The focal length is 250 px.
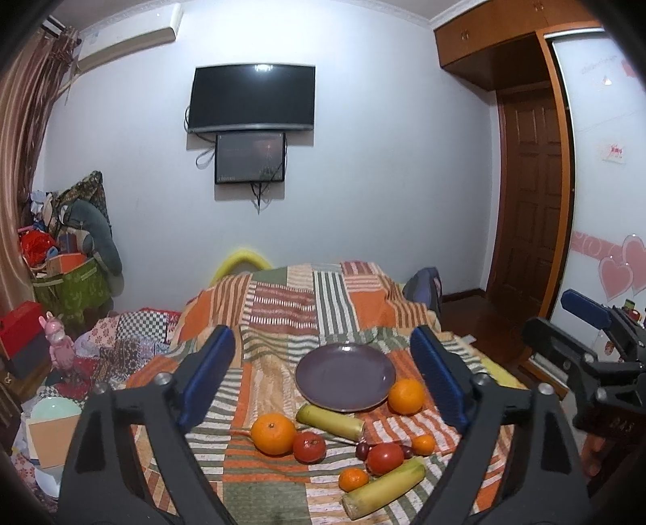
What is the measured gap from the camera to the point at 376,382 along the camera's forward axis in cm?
41.6

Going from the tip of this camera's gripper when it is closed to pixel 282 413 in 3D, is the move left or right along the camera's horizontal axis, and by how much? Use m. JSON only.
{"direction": "left", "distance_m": 0.067}

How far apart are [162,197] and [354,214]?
1.196m

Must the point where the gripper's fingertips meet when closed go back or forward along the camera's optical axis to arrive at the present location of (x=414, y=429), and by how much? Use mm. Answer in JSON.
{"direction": "forward", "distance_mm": 159}

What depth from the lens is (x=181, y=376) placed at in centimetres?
7.4

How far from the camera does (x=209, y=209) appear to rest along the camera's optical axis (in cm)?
130.7

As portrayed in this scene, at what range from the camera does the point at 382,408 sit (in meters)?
0.353

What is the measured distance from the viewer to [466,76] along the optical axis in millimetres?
1394

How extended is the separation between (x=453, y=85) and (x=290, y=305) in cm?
211.3

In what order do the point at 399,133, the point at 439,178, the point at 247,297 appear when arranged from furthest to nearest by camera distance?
the point at 439,178 → the point at 399,133 → the point at 247,297

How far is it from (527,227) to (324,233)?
1677 mm

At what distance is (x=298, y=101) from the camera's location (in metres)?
1.199

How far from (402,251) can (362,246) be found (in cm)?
32.7

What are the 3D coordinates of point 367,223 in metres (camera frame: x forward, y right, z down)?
(1.591, 0.282, -0.245)

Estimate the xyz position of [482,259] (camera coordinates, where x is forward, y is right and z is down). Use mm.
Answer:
(2028, 1519, -8)

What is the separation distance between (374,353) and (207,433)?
359mm

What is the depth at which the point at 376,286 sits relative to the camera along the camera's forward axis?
79.8cm

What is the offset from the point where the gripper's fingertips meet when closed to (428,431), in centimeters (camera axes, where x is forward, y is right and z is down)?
(14.6, 15.4, 21.5)

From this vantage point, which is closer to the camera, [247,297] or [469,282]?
[247,297]

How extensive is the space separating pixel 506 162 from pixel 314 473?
2435mm

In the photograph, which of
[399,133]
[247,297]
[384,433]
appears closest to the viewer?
[384,433]

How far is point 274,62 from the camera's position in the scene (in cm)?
108.6

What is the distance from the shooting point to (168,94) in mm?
1022

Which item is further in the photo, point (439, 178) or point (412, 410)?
point (439, 178)

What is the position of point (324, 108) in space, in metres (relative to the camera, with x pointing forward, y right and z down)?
(1.312, 0.003, -0.929)

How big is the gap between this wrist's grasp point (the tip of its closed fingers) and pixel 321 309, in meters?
0.558

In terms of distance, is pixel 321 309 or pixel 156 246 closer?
pixel 321 309
